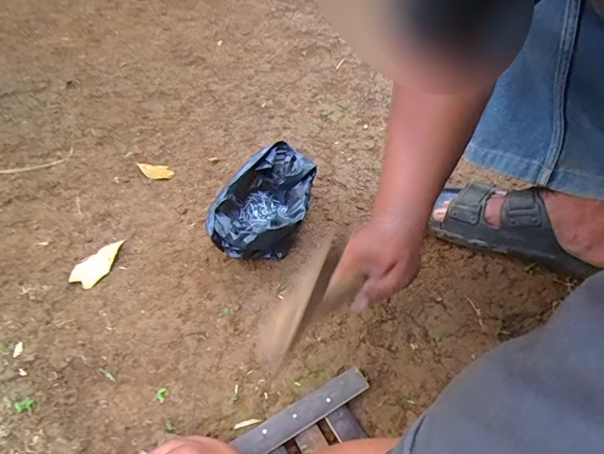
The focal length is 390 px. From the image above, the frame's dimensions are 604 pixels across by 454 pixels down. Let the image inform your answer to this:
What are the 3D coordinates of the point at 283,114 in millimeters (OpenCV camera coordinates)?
(-41, -247, 866)

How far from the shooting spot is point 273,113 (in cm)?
86.6

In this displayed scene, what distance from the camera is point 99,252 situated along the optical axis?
1.848 ft

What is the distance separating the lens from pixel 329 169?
72.3cm

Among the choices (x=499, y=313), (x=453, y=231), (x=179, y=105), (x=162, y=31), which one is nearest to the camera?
(x=499, y=313)

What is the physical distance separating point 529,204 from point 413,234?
0.229 m

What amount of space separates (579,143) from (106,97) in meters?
0.920

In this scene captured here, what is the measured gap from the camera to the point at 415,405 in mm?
420

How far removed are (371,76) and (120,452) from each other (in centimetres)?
94.3

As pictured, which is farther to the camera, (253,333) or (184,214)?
(184,214)

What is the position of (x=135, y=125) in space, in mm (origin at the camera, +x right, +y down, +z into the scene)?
(-354, -214, 821)

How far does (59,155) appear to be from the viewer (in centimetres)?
74.3

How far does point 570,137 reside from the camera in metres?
0.483

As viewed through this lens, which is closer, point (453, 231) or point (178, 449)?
point (178, 449)

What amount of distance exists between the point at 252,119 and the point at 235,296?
0.465 metres

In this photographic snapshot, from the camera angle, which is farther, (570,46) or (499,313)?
(499,313)

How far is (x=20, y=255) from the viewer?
56.6cm

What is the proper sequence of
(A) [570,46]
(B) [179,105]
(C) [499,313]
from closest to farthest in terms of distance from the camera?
(A) [570,46]
(C) [499,313]
(B) [179,105]

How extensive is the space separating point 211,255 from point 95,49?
0.899 m

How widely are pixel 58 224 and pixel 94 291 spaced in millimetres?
166

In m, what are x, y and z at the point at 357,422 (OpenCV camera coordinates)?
(0.057, 0.201, 0.402)

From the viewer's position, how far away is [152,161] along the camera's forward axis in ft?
2.425

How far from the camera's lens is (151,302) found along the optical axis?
0.514m
